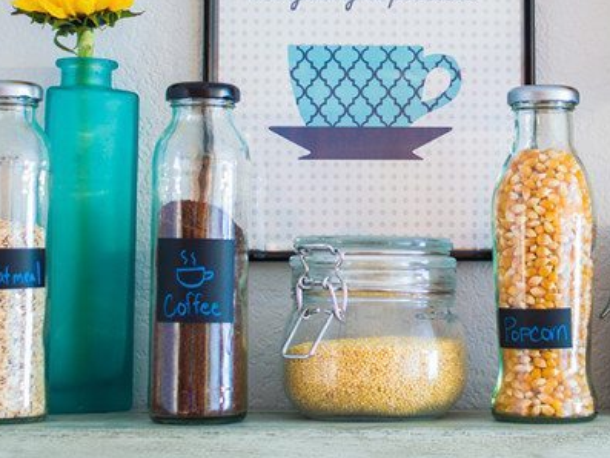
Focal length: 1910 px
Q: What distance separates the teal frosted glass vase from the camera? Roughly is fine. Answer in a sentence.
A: The teal frosted glass vase lies at roughly 123 centimetres from the camera.
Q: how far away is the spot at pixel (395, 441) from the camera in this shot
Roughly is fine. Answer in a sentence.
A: The spot at pixel (395, 441) has a depth from the camera of 114 centimetres.
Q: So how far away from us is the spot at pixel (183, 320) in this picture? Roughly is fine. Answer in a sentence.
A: The estimated depth of the spot at pixel (183, 320) from the camera is 116 centimetres.
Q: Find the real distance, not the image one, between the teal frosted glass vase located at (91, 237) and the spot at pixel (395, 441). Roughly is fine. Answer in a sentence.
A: The distance of the teal frosted glass vase located at (91, 237) from the spot at pixel (395, 441) is about 25 centimetres.
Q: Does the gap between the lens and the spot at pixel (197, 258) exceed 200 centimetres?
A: No.
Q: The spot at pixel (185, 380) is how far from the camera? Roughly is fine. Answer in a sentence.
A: The z-distance from the camera to the spot at pixel (185, 380) is 116 centimetres.
